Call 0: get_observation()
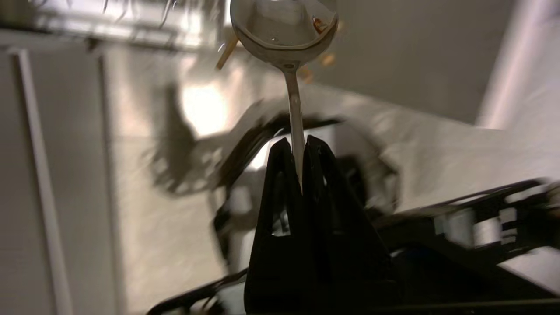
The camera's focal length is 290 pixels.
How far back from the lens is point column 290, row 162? 10.6 cm
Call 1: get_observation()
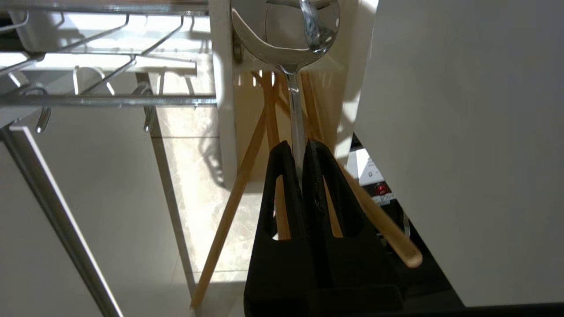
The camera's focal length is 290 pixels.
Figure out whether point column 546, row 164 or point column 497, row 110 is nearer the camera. point column 546, row 164
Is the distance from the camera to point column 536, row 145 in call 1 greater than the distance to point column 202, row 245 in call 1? no
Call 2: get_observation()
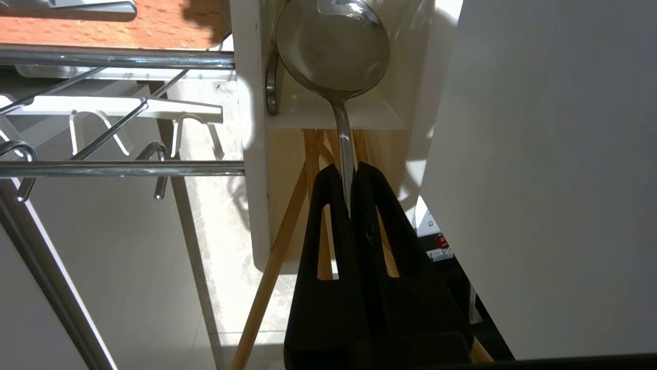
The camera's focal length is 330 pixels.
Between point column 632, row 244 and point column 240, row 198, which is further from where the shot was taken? point column 240, row 198
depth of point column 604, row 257 14.8 cm
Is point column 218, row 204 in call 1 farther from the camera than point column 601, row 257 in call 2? yes
